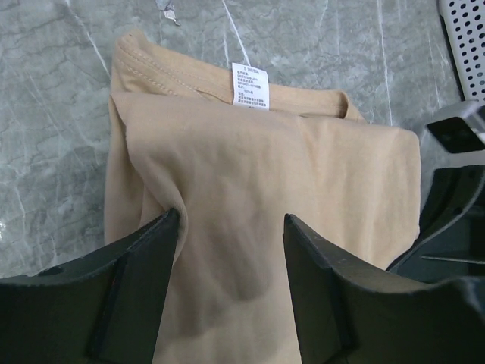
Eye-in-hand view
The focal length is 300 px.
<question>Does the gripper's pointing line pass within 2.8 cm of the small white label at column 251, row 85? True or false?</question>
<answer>true</answer>
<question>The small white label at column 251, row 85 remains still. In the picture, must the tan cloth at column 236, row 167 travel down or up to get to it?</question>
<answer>up</answer>
